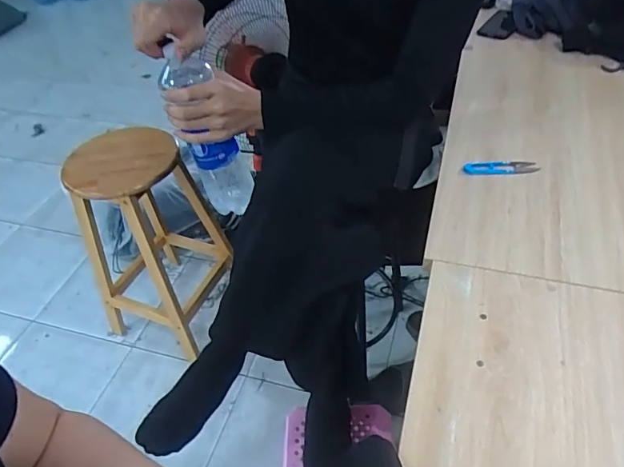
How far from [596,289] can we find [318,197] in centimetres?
45.0

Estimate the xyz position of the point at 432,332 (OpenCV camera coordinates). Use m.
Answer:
(0.145, 0.119, 0.565)

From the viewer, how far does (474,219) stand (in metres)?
0.69

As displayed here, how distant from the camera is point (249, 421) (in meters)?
1.28

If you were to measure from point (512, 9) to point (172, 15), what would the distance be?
0.89 meters

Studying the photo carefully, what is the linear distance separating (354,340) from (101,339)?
1.05 meters

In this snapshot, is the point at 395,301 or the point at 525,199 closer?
the point at 525,199

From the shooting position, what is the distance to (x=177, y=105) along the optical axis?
0.71 meters

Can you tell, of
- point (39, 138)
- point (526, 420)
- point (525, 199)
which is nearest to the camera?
point (526, 420)

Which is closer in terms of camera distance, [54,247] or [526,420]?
[526,420]

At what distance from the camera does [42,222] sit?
1.87m

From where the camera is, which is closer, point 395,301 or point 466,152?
point 466,152

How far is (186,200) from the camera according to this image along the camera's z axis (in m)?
1.64

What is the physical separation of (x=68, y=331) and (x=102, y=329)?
0.354 feet

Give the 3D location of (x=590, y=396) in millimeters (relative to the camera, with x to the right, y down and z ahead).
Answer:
(296, 173, 499)

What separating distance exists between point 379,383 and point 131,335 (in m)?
0.78

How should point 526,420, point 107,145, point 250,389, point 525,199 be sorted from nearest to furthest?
point 526,420 < point 525,199 < point 107,145 < point 250,389

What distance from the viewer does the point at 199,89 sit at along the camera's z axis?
0.69 m

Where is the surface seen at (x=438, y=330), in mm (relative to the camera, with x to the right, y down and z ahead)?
(153, 117, 567)

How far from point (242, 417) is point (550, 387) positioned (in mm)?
959

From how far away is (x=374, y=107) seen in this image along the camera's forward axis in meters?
0.99

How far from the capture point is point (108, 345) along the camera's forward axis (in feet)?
4.85

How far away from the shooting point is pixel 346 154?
2.546 ft
